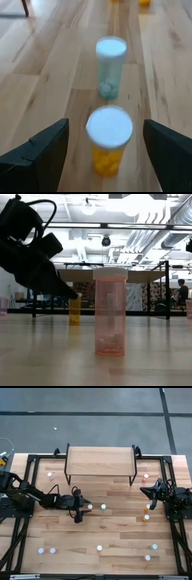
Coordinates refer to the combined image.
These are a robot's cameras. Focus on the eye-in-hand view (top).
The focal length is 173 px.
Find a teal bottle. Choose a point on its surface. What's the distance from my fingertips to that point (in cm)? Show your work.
Where the fingertips would meet: at (109, 127), depth ≈ 11.0 cm
Teal bottle: at (110, 67), depth ≈ 15.6 cm
Ahead = object depth - fingertip depth = 15.6 - 11.0 = 4.6 cm
Right of the fingertips ≈ 0.5 cm
Down from the fingertips ≈ -4.6 cm
Straight-line distance = sqrt(ahead^2 + right^2 + down^2) = sqrt(4.6^2 + 0.5^2 + (-4.6)^2) = 6.5 cm
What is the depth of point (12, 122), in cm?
17.7
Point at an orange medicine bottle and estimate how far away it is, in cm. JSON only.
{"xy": [107, 140], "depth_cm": 9.6}
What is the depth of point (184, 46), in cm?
25.1
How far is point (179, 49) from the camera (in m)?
0.246
